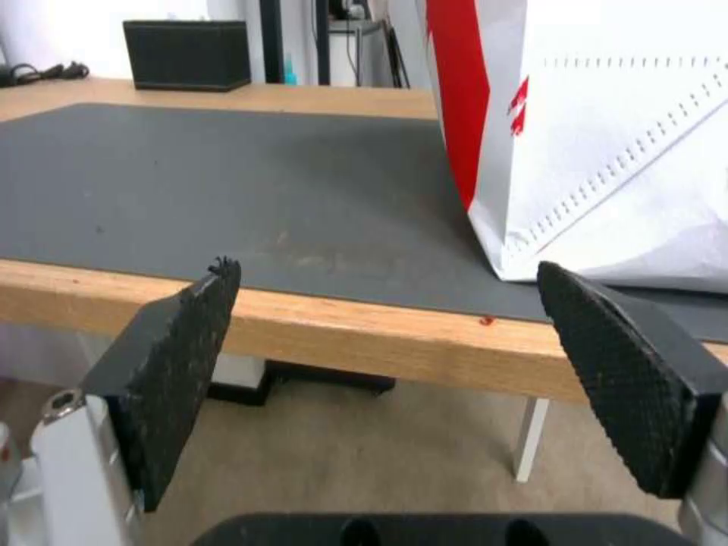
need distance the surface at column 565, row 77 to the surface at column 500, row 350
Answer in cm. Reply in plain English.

roughly 12.7 centimetres

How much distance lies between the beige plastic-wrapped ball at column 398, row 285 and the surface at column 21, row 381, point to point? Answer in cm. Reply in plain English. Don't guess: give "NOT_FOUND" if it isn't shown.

NOT_FOUND

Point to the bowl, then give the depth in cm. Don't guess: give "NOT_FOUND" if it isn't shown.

NOT_FOUND

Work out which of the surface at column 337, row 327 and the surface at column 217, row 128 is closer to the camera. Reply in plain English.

Should be the surface at column 337, row 327.

